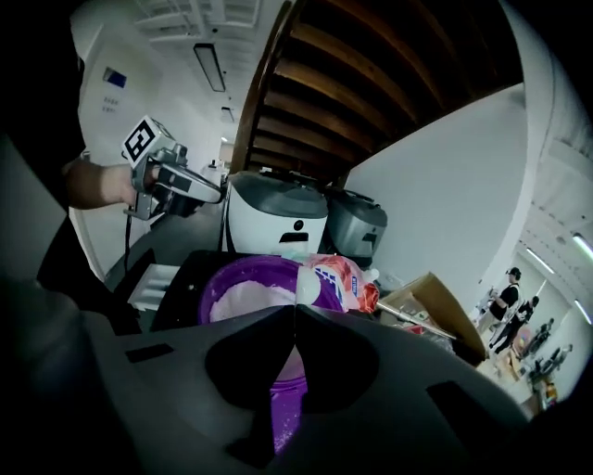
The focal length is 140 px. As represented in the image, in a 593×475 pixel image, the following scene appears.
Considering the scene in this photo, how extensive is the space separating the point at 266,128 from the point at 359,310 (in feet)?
4.889

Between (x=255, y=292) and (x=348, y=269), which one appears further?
(x=348, y=269)

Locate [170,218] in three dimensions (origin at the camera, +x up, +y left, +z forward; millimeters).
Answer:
(319, 2176, 1947)

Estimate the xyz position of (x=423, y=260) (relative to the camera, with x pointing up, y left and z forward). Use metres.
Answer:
(-0.182, -1.003, 0.851)

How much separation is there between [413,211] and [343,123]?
987 millimetres

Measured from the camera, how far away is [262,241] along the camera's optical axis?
0.609 m

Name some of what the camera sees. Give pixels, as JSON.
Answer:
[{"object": "white ribbed tray", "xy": [152, 282]}]

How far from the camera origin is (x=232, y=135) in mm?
3532

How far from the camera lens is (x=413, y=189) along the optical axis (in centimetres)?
92.3

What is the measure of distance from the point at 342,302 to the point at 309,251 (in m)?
0.510

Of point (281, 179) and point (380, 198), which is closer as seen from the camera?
point (281, 179)

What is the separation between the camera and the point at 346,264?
11.25 inches

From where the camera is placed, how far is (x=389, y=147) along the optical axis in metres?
1.089

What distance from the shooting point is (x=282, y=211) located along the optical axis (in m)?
0.577

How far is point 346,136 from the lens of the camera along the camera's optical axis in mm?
1123

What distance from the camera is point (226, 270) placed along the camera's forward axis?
172mm

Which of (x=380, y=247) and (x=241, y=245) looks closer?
(x=241, y=245)

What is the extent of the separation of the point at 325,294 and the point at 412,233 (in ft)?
3.907
